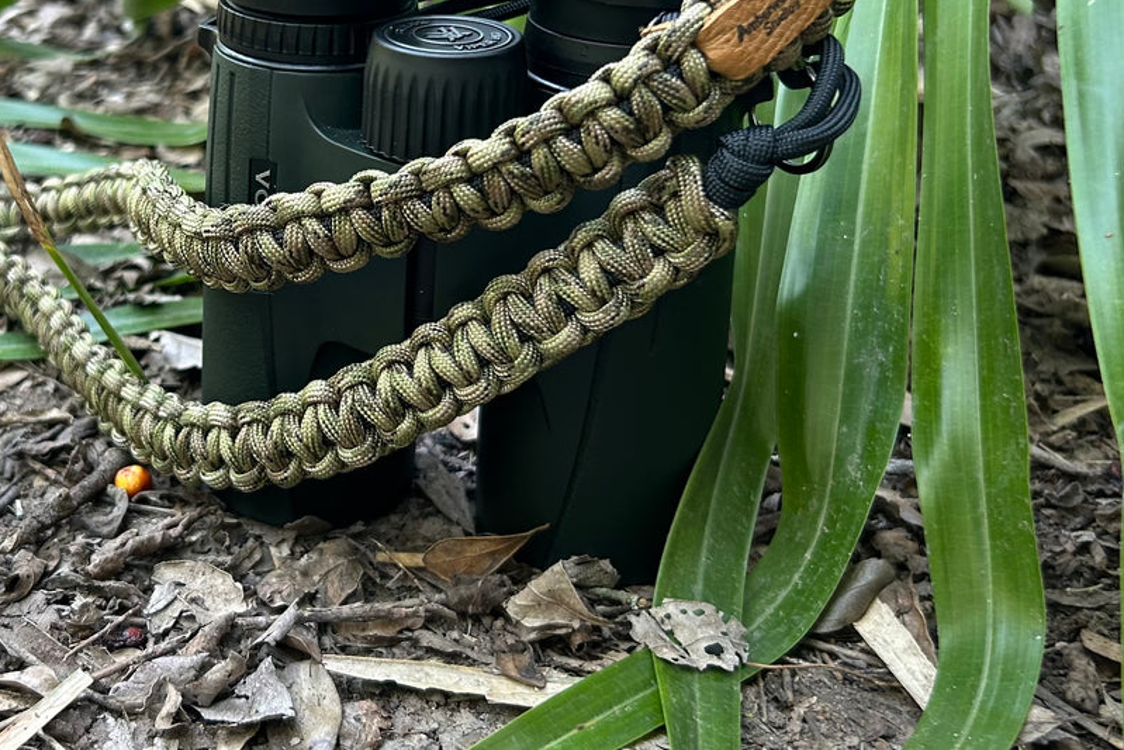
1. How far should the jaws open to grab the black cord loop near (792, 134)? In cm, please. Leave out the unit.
2.1
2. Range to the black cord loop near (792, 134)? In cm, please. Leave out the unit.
44.7
